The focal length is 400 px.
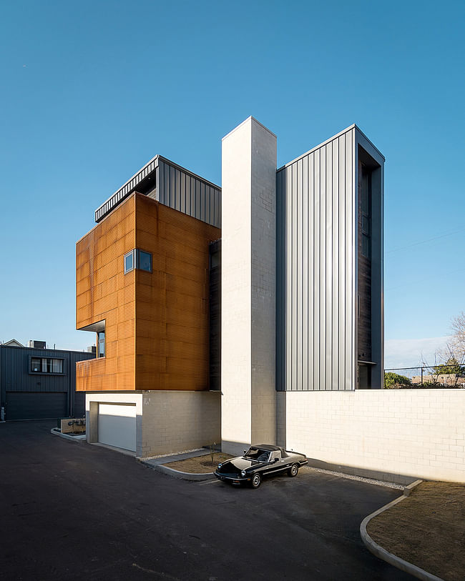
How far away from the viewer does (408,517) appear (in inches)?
403

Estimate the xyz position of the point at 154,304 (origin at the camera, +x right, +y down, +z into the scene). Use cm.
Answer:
(-393, 69, 2017)

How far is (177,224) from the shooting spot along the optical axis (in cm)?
2200

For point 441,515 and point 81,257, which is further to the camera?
point 81,257

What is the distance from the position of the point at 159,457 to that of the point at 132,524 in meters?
9.38

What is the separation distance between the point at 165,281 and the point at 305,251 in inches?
289

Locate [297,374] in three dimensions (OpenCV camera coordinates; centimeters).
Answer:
(306, 396, 1884)

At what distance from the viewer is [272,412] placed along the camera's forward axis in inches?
754

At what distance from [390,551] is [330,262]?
12.2 metres

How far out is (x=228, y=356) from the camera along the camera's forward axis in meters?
19.7

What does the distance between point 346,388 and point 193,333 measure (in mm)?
8849

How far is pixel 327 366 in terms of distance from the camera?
17.6m

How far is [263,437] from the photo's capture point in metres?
18.5

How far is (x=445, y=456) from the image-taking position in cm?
1343

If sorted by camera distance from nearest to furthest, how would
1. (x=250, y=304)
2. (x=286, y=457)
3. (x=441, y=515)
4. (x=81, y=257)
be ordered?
(x=441, y=515)
(x=286, y=457)
(x=250, y=304)
(x=81, y=257)

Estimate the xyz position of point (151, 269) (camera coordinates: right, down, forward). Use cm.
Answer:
(-414, -106, 2033)

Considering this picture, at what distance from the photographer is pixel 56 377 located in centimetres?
4550

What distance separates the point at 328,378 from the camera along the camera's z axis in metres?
17.5

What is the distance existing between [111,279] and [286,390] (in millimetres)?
11061

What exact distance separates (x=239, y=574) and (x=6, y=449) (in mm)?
20779

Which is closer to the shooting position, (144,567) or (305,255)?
(144,567)

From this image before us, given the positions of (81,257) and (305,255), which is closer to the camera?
(305,255)

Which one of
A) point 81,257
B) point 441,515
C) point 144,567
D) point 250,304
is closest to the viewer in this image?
point 144,567
